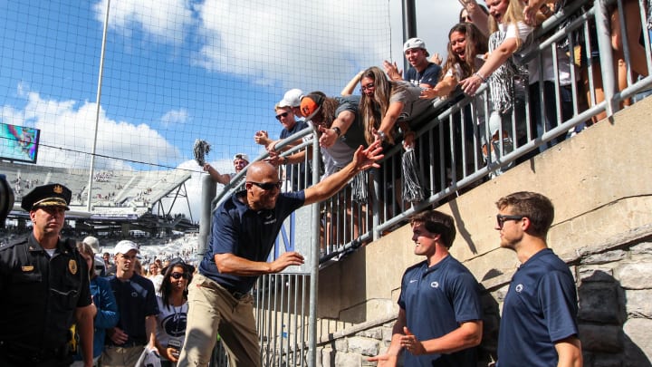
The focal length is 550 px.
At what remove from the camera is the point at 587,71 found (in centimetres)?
392

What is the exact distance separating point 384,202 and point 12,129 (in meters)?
50.1

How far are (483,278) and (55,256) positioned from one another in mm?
3066

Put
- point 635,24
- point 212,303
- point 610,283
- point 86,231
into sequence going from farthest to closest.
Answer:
point 86,231 → point 212,303 → point 635,24 → point 610,283

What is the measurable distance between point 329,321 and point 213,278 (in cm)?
203

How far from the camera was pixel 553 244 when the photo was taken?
356cm

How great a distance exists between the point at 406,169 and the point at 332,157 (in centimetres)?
98

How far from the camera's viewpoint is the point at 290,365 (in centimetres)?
554

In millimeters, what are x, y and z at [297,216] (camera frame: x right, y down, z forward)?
(-297, 339, 5680)

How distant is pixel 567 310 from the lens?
2537mm

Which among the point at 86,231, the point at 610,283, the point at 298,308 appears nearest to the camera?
the point at 610,283

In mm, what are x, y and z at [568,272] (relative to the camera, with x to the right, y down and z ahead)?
(1195, 438, 2695)

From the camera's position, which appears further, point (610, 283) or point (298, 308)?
point (298, 308)

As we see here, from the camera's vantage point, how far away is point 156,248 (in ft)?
138

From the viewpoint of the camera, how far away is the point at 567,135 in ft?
13.1

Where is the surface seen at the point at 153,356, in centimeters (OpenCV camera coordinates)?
(-166, 166, 526)

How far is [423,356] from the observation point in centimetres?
342

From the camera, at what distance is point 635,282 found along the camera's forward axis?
2.81m

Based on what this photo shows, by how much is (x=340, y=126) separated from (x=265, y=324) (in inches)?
96.1

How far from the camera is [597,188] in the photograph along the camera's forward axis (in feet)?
10.8

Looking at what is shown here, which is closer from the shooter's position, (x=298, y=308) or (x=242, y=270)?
(x=242, y=270)

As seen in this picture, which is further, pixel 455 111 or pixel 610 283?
pixel 455 111

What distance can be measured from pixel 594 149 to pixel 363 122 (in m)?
2.40
